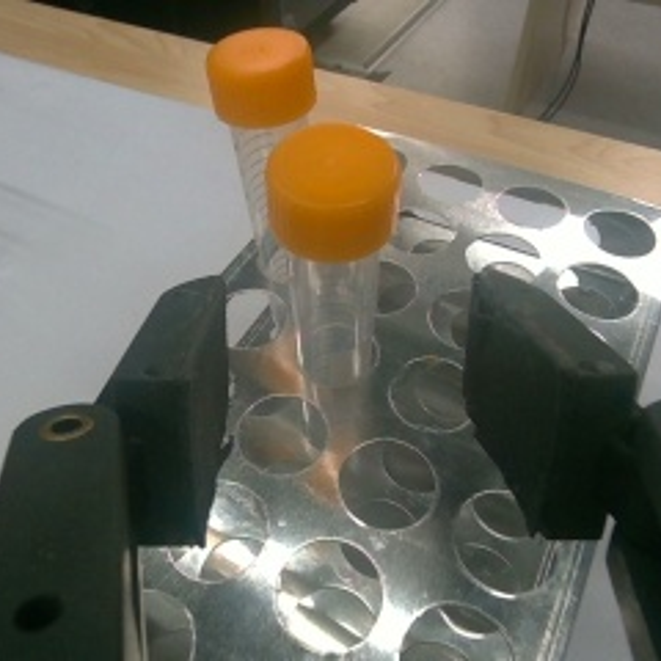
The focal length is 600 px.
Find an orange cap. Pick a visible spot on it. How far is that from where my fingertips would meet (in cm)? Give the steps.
Where the fingertips would meet: pixel (352, 365), depth ≈ 11.2 cm
Orange cap: pixel (260, 61), depth ≈ 11.3 cm
Forward = object depth - fingertip depth = 11.3 - 11.2 = 0.1 cm
Right of the fingertips ≈ -1.7 cm
Down from the fingertips ≈ -5.7 cm
Distance = sqrt(forward^2 + right^2 + down^2) = sqrt(0.1^2 + (-1.7)^2 + (-5.7)^2) = 5.9 cm
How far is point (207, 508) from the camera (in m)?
0.086
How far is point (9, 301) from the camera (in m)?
0.254
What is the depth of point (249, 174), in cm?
13.1
